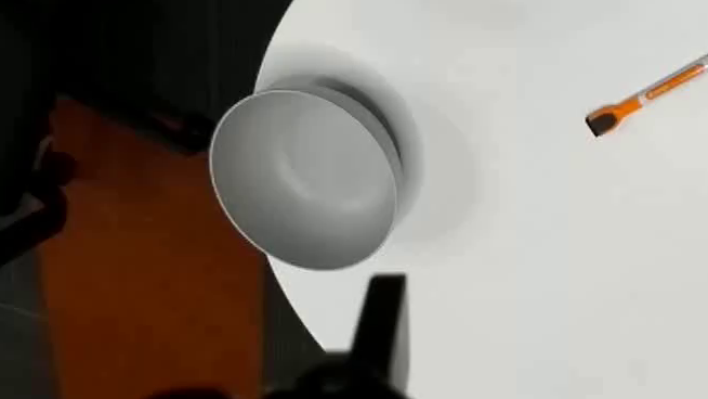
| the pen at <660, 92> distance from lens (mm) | 595 |
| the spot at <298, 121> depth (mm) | 677 |
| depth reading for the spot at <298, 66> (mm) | 686 |
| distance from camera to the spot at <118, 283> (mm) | 1708 |
